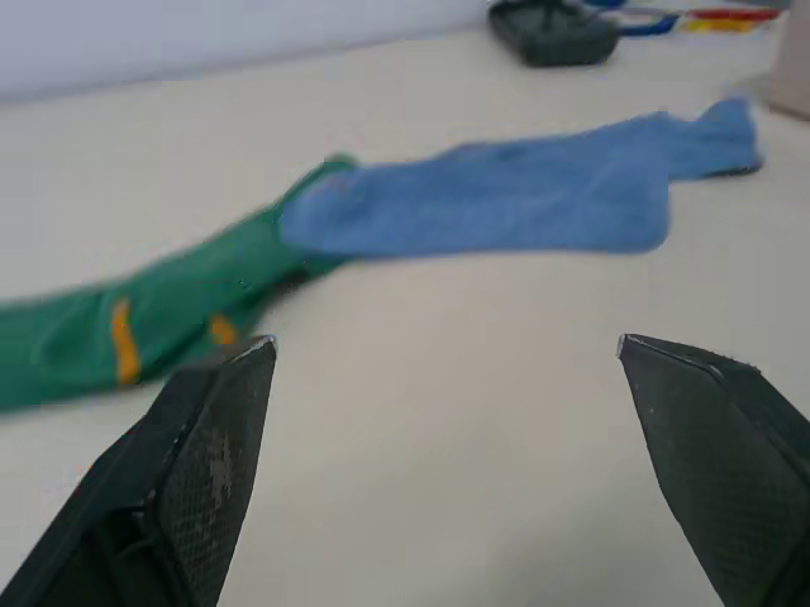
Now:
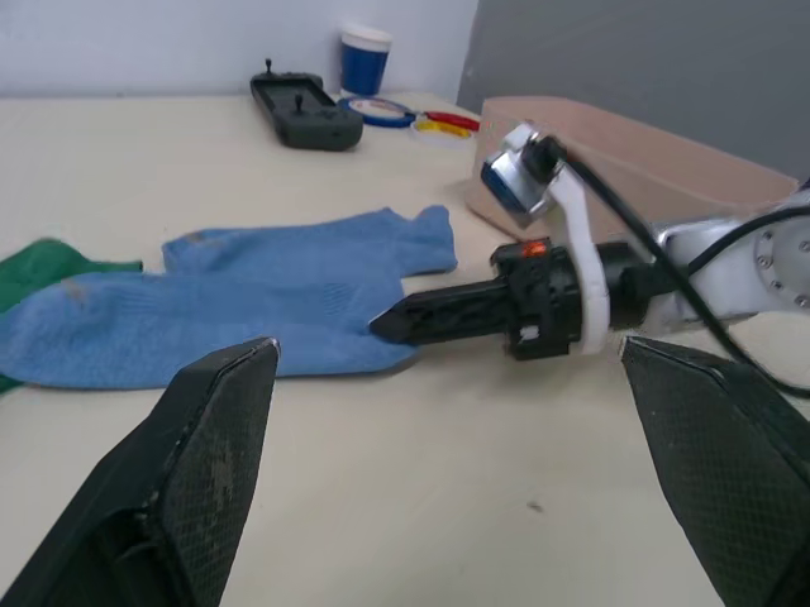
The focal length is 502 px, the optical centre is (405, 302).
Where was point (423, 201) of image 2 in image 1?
[705, 101]
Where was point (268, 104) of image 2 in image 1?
[511, 27]
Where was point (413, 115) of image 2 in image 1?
[674, 17]
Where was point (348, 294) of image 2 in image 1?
[631, 192]
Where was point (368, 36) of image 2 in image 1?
out of view
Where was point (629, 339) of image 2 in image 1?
on the gripper
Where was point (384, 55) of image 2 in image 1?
out of view
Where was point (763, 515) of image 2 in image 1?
on the gripper
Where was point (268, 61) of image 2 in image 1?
out of view
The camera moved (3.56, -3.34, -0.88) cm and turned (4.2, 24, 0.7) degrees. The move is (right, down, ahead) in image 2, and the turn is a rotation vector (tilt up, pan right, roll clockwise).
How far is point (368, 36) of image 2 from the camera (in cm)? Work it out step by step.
Match in image 1: out of view, so can't triangulate
Depth by eye ≈ 71.7 cm
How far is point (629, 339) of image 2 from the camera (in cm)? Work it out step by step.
Match in image 1: it moves with the camera, so can't triangulate
Depth by eye ≈ 9.7 cm
